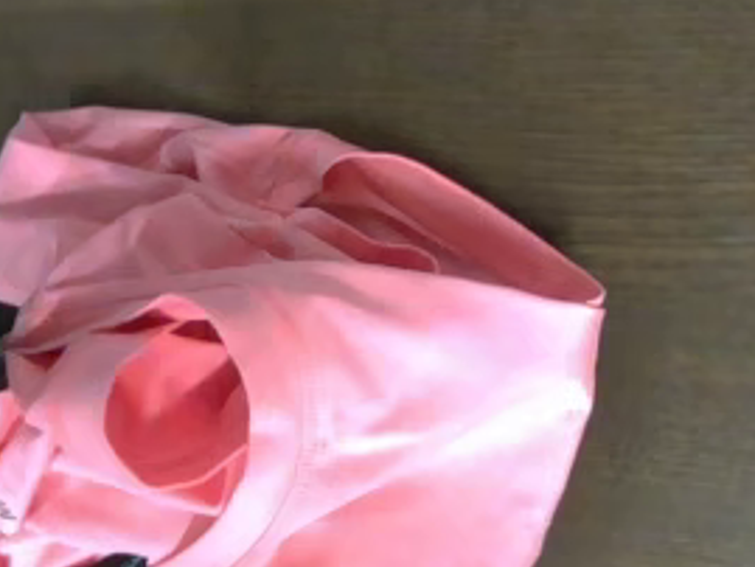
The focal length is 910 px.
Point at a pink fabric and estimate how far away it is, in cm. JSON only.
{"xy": [284, 419], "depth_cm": 25.1}
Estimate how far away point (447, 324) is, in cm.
26.5
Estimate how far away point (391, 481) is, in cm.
27.8
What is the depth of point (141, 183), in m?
0.33
